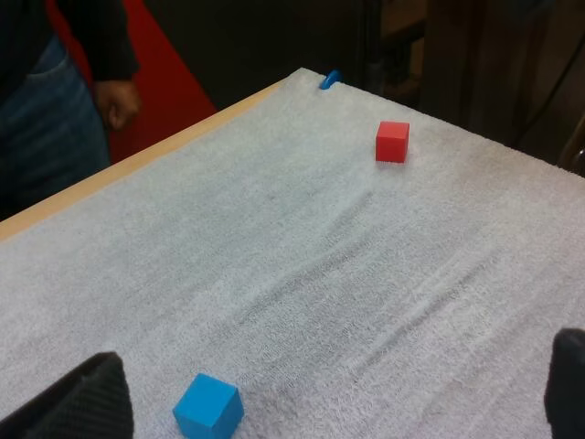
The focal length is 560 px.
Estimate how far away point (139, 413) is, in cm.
45.2
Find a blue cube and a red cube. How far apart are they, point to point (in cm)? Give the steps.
Blue cube: pixel (207, 412), depth ≈ 39.6 cm
Red cube: pixel (393, 133), depth ≈ 65.2 cm
Offset across the image ≈ 29.7 cm
Depth offset = 65.2 - 39.6 = 25.6 cm
Total distance = √(offset across the image² + depth offset²) = √(29.7² + 25.6²) = 39.2 cm
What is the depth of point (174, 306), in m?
0.543
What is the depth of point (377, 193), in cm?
63.2
